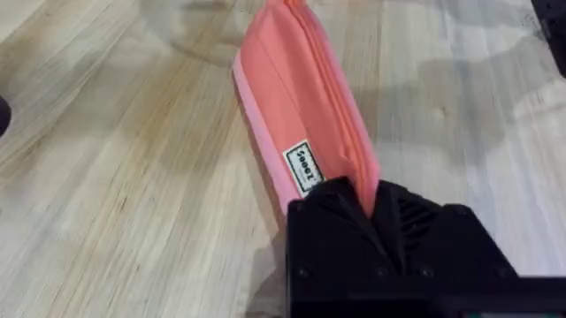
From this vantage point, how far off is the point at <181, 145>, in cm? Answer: 27.4 cm.
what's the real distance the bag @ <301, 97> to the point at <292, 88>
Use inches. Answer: 0.4 in.
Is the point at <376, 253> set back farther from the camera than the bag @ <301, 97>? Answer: No.
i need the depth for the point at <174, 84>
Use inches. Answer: 12.1 in.
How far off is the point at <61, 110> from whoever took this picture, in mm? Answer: 273 mm.
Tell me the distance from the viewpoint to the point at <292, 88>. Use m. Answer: 0.215 m.
